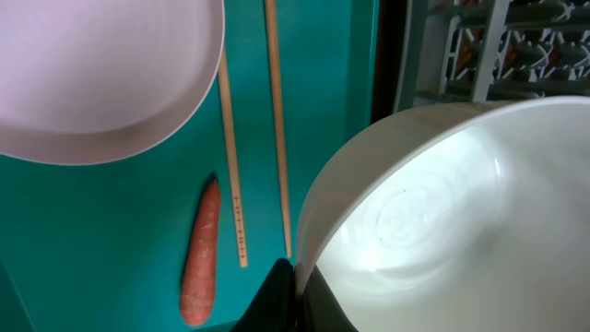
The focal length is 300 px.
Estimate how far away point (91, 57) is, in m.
0.189
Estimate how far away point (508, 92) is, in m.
0.271
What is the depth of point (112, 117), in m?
0.203
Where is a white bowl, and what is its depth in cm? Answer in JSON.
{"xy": [443, 236], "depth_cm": 13.1}
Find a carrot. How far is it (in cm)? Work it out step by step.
Location: (197, 289)
Edges: (189, 252), (216, 254)
Size in pixels = sqrt((216 - 189)^2 + (254 - 252)^2) = 27 px
True size ≈ 2.1 cm
Distance = focal length * true size / size in pixels = 300 * 2.1 / 27 = 23.3 cm
